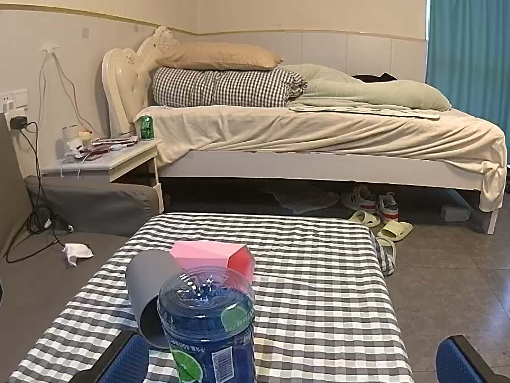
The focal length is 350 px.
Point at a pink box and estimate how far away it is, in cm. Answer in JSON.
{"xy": [192, 253], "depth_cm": 39.5}
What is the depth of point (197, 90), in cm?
172.7
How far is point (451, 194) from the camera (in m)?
2.14
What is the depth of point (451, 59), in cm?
270.3
